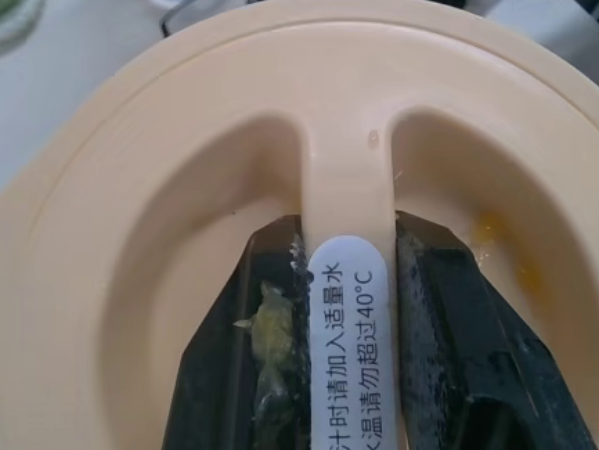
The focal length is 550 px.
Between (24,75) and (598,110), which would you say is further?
(24,75)

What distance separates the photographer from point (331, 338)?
0.269 feet

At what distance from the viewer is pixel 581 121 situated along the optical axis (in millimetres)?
101

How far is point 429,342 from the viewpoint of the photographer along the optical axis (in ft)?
0.227

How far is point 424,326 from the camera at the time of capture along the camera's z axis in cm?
7.2

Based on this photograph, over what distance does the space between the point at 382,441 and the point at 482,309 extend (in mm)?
25

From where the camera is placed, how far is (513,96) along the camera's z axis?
0.338 ft

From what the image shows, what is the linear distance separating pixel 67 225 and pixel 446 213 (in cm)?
7.3

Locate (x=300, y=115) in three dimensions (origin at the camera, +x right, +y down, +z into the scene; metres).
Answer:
(0.000, -0.020, 0.098)

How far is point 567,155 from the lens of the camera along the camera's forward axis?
98 millimetres

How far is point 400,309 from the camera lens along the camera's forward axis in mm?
84

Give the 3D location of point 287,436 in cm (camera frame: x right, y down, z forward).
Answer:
(-0.1, 2.4, 6.3)

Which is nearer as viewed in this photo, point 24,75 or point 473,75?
point 473,75

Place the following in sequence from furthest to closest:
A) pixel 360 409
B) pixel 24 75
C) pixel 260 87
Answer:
pixel 24 75
pixel 260 87
pixel 360 409

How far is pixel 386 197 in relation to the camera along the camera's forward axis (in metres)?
0.092

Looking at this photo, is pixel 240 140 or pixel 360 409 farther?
pixel 240 140

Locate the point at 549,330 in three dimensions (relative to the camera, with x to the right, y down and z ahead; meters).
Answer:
(0.045, 0.019, 0.100)

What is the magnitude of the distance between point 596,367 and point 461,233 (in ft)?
0.114

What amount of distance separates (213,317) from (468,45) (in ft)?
0.242

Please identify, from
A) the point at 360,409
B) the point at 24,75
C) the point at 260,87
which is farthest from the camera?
the point at 24,75

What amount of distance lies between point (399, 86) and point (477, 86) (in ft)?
0.051

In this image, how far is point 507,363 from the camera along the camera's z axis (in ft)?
0.211
